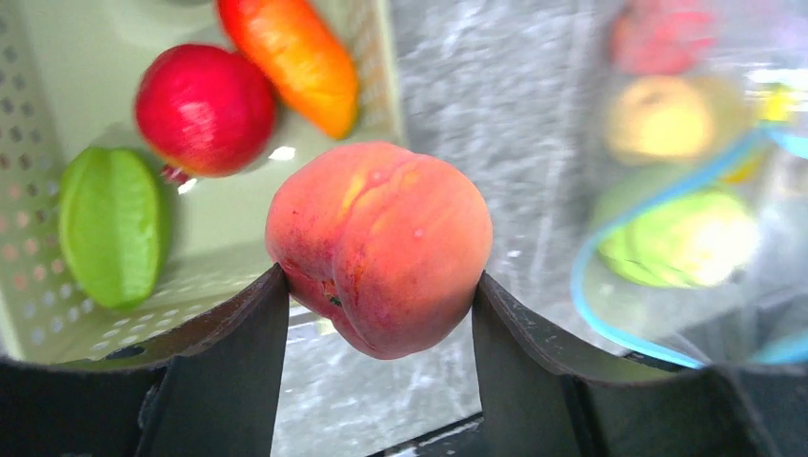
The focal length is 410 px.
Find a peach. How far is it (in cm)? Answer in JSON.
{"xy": [379, 230], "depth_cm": 11.4}
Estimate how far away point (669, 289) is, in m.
0.404
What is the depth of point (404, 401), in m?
0.347
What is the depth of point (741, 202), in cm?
25.3
